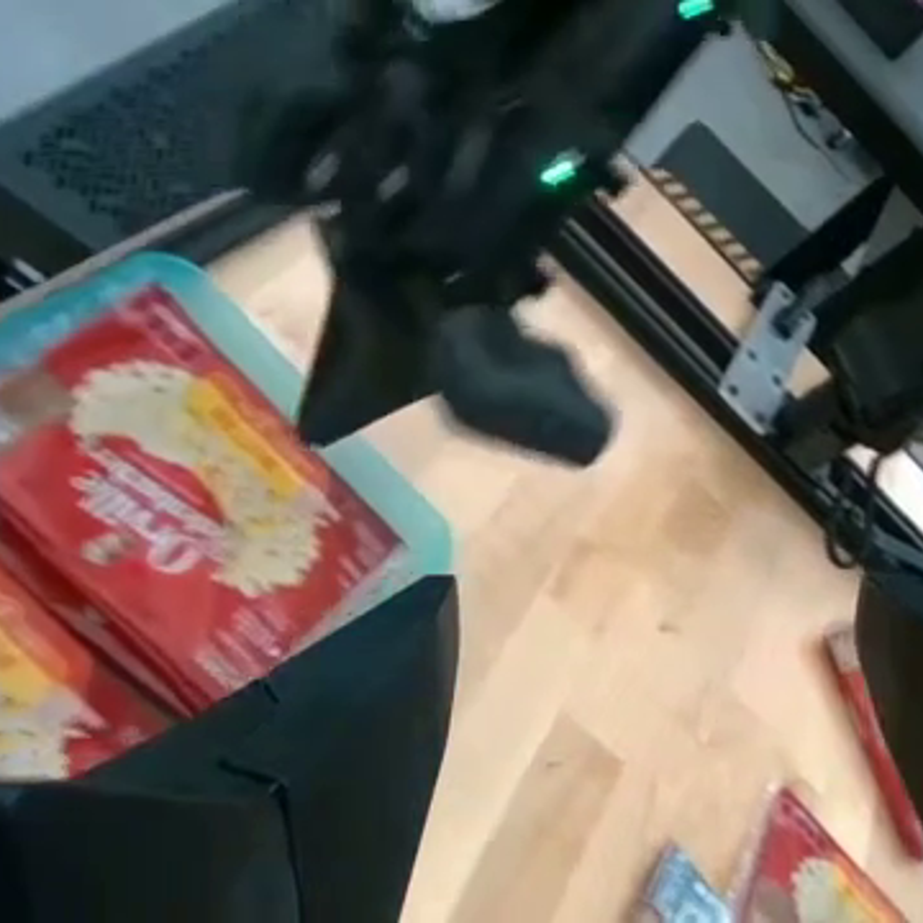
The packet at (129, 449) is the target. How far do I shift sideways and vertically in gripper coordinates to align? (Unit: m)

Left: 0.191 m / down: 0.049 m

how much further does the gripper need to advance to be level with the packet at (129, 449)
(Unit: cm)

21.4 cm

